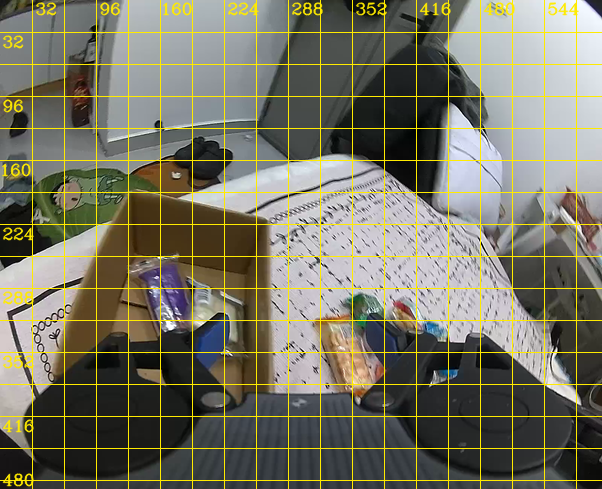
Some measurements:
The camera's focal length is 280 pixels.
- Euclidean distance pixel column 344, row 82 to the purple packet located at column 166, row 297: 124 centimetres
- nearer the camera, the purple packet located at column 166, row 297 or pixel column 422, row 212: The purple packet located at column 166, row 297
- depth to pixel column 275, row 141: 152 centimetres
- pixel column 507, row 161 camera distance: 77 centimetres
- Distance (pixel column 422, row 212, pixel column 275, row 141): 116 centimetres
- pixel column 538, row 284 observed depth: 73 centimetres
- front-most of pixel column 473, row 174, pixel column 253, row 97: Pixel column 473, row 174
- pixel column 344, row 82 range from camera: 111 centimetres
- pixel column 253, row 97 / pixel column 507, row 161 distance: 129 centimetres
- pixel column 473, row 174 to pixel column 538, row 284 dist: 55 centimetres
